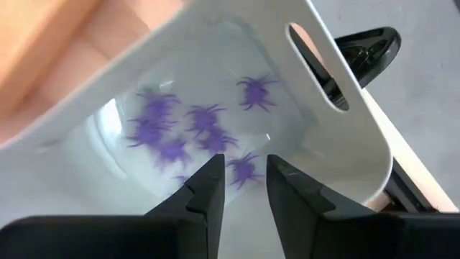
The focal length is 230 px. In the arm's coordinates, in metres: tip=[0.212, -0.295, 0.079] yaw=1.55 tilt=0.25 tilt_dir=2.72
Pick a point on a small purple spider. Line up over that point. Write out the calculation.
Small purple spider: pixel (205, 114)
Where the gripper would land: (231, 139)
Error right in the picture ~ -0.021 m
Error up in the picture ~ 0.020 m
Picture right, in the arm's axes = (cos(yaw), sin(yaw)) = (cos(1.55), sin(1.55)) = (0.021, 1.000)
Picture up, in the arm's axes = (-sin(yaw), cos(yaw)) = (-1.000, 0.021)
Move = error right * picture right + error up * picture up = -0.021 * (0.021, 1.000) + 0.020 * (-1.000, 0.021) = (-0.020, -0.021) m
Target = tip + move = (0.212, -0.295) + (-0.020, -0.021) = (0.192, -0.316) m
Distance to move = sqrt((-0.020)**2 + (-0.021)**2) = 0.029 m
Lined up already (within 0.02 m)? 0.029 >= 0.02, so no
